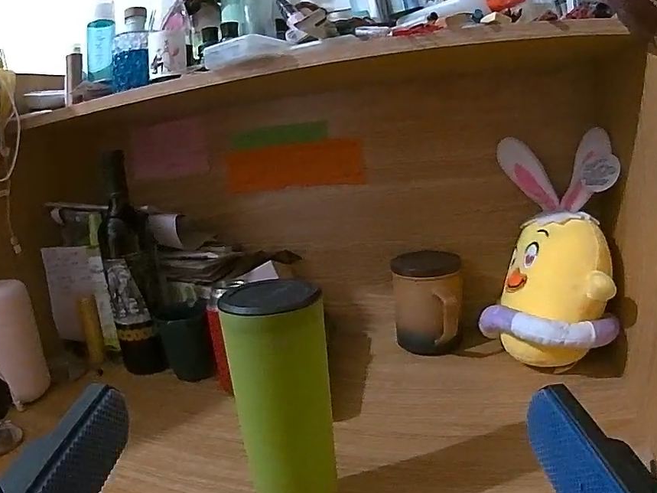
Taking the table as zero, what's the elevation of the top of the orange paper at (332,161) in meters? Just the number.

0.269

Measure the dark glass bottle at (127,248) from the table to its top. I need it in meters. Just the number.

0.265

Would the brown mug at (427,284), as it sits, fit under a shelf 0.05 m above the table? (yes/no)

no

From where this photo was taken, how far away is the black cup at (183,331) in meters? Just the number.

0.534

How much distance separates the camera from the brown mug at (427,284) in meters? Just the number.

0.547

